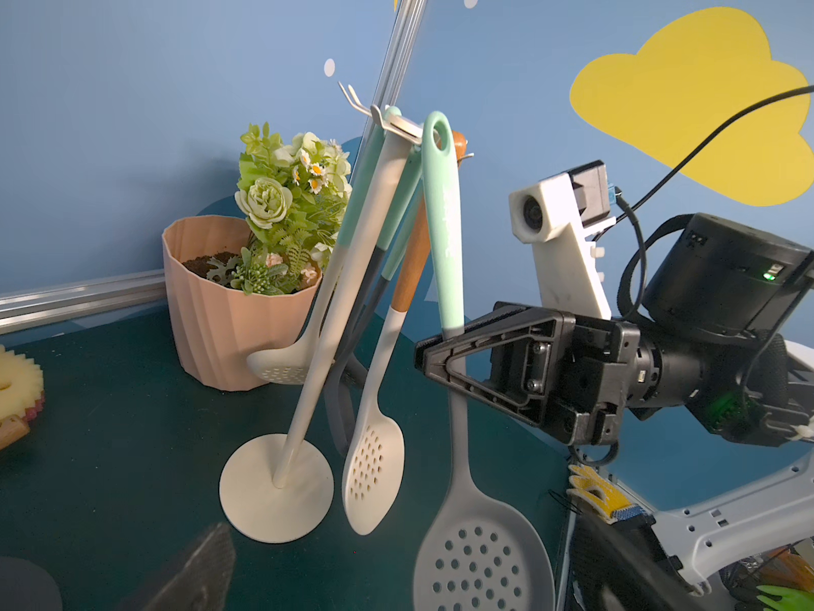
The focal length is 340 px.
[INFO] in-plane offset from the gripper axis to the skimmer (m; use signs: + is right and up): [0.055, -0.152]
[INFO] the ribbed pot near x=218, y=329 lateral position vs fingertips (m; use signs: + is right): -0.220
[INFO] the ribbed pot depth (m): 0.418
[INFO] required lateral move for the cream rack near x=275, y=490: left
